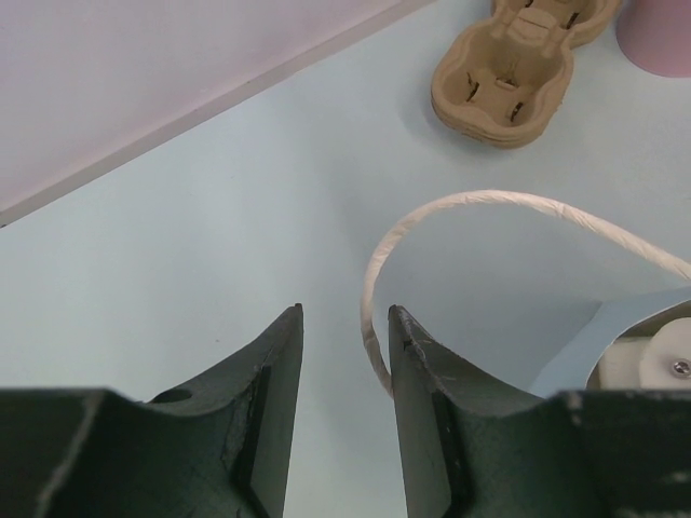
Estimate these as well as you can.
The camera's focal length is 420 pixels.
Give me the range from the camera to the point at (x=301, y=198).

43.6 cm

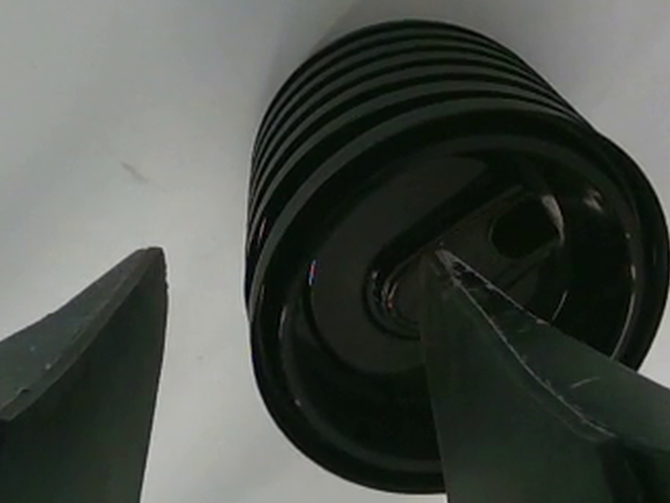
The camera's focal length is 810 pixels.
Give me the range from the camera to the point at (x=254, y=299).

16.8 cm

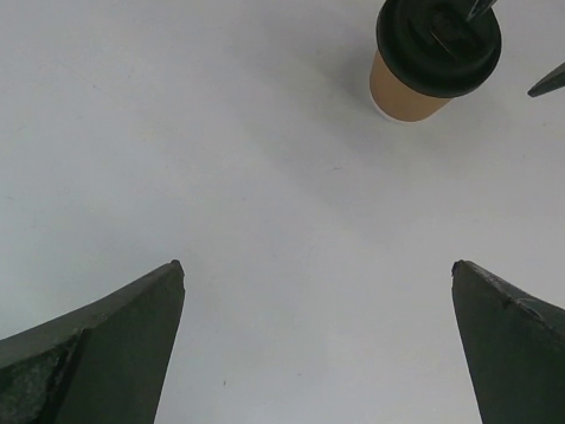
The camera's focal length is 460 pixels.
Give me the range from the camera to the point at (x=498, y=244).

37.8 cm

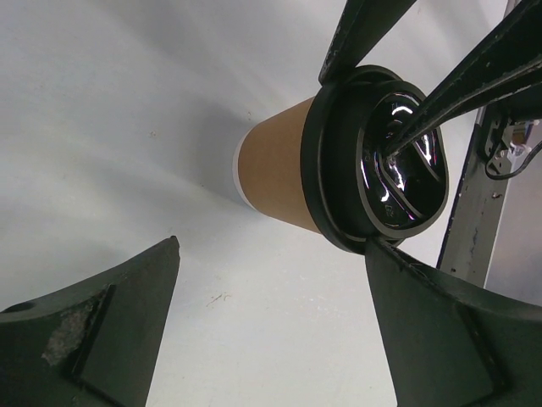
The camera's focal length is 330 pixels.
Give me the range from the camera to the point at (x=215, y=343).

21.2 cm

